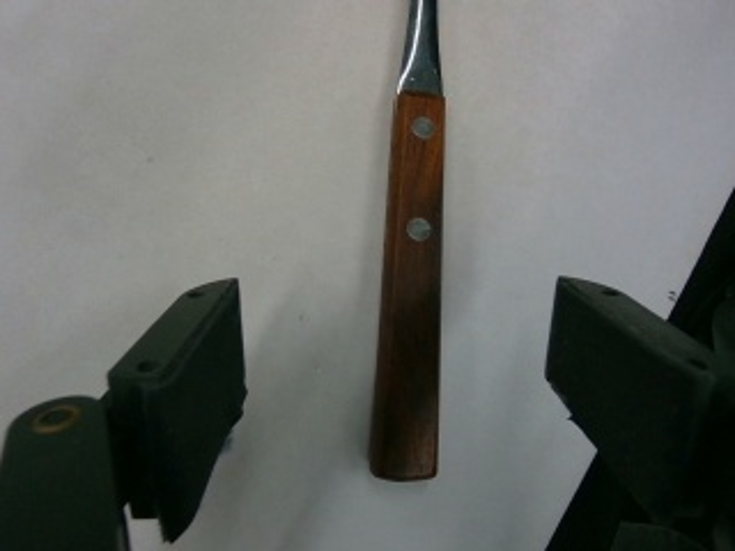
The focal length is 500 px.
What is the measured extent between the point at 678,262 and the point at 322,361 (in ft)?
0.355

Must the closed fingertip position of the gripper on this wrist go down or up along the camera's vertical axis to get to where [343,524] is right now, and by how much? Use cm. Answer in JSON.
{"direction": "down", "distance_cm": 5.5}

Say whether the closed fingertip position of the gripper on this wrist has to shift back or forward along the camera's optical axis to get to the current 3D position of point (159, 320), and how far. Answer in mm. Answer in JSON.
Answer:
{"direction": "back", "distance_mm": 34}

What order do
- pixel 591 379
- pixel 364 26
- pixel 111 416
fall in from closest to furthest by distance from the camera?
pixel 111 416, pixel 591 379, pixel 364 26

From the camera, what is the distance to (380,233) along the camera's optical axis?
13.5cm

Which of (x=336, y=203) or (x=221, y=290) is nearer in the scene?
(x=221, y=290)

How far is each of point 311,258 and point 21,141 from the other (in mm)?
79

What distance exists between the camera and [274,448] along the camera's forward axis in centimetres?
12.5

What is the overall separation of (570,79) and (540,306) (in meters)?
0.069

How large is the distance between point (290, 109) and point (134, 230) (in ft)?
0.171

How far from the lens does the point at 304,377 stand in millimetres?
128

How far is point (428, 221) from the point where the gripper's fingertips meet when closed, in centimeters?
2.7

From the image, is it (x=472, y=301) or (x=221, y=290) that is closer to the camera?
(x=221, y=290)

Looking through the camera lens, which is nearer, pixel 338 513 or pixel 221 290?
pixel 221 290

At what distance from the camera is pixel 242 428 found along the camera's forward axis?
124 mm

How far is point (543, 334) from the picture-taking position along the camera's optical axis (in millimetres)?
139

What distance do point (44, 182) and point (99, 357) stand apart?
0.046 m

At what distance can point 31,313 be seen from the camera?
119mm

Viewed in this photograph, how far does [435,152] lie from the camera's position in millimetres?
130

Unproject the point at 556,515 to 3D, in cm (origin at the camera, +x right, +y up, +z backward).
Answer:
(5.1, -6.5, -13.5)

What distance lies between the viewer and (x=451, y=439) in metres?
0.132

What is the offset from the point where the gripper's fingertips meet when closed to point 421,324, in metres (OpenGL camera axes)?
(0.006, -0.005, -0.011)

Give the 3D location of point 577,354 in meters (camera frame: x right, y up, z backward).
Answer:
(0.039, -0.015, -0.092)

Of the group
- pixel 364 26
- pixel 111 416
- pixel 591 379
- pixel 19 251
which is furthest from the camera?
pixel 364 26

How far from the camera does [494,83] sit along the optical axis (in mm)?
145

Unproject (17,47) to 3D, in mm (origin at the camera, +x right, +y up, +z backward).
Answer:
(-90, 59, -125)

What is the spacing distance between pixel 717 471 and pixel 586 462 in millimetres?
76
